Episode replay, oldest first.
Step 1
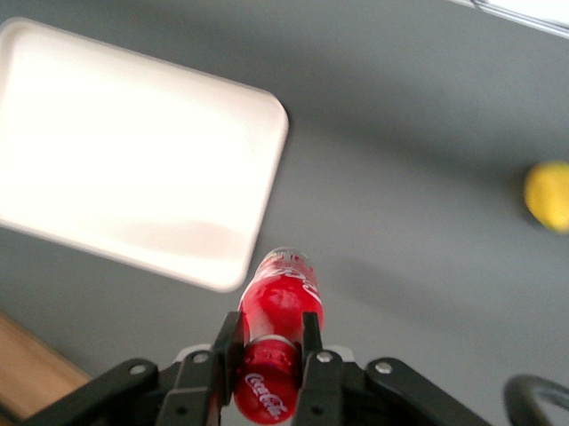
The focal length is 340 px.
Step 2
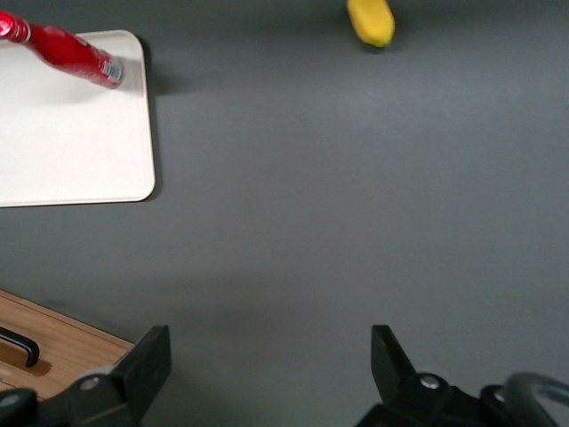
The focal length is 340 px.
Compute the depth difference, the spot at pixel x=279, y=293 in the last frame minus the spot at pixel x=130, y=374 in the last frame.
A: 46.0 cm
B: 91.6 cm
A

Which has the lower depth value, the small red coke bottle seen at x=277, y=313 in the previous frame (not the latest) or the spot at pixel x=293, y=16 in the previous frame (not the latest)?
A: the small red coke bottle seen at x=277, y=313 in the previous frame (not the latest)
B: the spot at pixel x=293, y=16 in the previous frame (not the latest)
A

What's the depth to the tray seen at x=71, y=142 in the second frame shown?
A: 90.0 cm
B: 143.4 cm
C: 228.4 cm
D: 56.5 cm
D

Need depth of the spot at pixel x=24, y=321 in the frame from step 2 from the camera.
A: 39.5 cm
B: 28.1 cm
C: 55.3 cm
C

